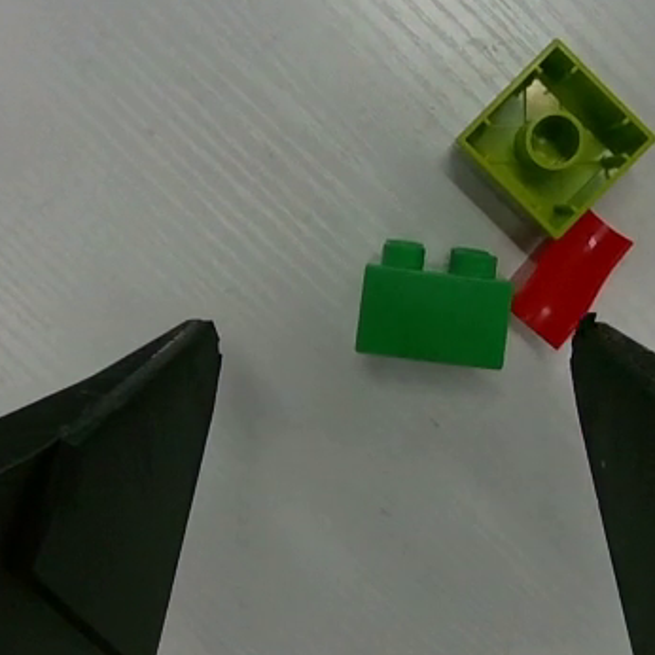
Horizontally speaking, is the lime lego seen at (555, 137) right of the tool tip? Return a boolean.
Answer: true
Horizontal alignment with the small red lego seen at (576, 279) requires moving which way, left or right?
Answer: It's right for the small red lego seen at (576, 279).
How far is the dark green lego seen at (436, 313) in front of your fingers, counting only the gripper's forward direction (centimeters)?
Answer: 0.9 centimeters from the fingertips.
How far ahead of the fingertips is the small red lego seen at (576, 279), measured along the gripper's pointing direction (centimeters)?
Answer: Looks like 2.4 centimeters.
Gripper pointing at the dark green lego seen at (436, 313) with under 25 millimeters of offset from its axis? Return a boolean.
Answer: true
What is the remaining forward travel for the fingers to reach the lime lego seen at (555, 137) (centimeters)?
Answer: Looks like 4.5 centimeters.
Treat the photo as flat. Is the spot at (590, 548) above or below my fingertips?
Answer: The spot at (590, 548) appears below the fingertips in the photo.
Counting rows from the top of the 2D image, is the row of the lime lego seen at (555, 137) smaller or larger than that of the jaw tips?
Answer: The row number is smaller for the lime lego seen at (555, 137).
